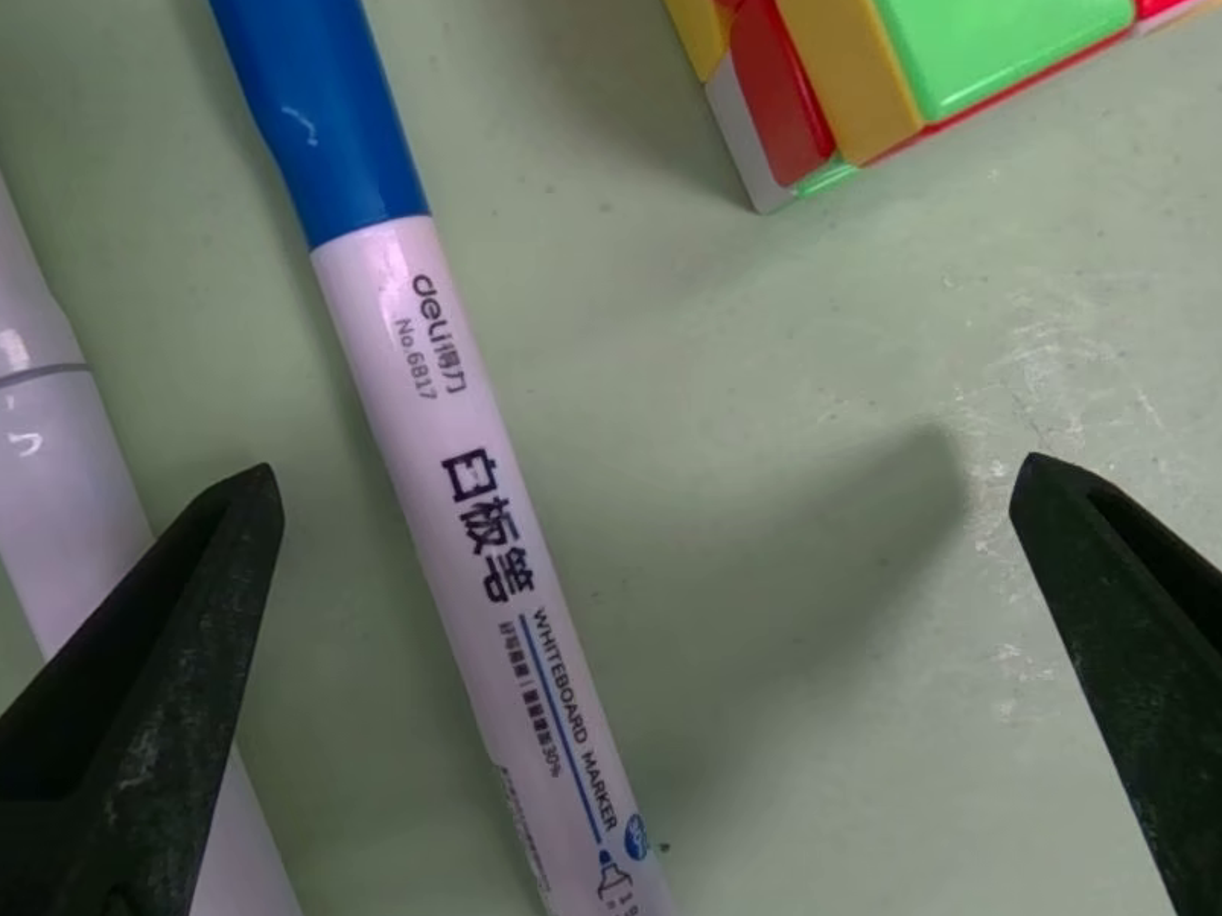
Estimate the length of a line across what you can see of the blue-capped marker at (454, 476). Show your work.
Real size ≈ 1.5 cm
Edge pixels: (399, 497), (515, 455)
Apparent size = √((515 − 399)² + (497 − 455)²) = 123 px
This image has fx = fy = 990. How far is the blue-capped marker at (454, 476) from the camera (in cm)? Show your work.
Distance = focal length × real size / apparent size = 990 × 1.5 / 123 = 12.1 cm
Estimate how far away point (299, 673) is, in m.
0.138
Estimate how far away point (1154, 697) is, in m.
0.092
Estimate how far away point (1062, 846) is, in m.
0.149
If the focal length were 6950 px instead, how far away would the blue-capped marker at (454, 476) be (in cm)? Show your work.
Distance = focal length × real size / apparent size = 6950 × 1.5 / 123 = 84.8 cm
